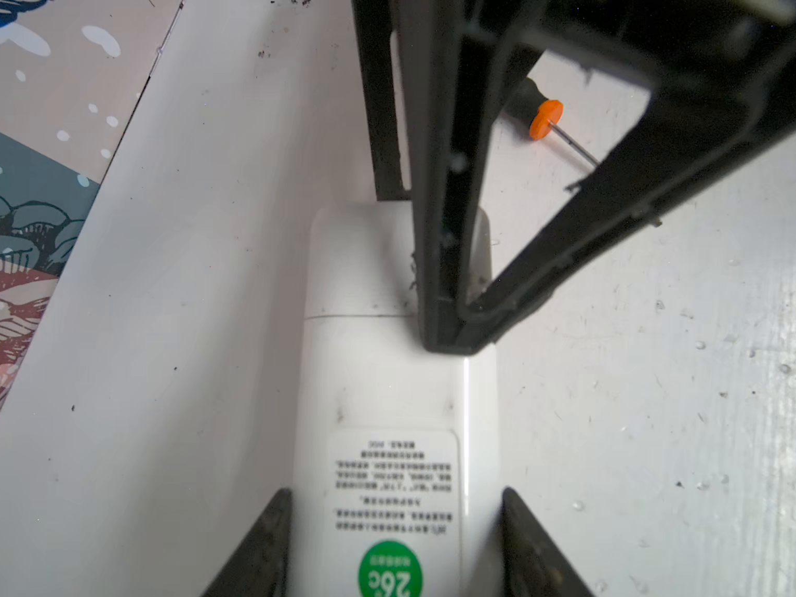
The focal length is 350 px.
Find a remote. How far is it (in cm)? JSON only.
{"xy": [383, 388], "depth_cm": 9.1}
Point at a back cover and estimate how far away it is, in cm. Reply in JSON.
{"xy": [361, 259], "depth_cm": 10.0}
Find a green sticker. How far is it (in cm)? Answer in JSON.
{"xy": [389, 578], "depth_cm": 8.0}
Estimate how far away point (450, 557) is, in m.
0.08
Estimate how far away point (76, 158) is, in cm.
31.3
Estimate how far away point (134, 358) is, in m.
0.24
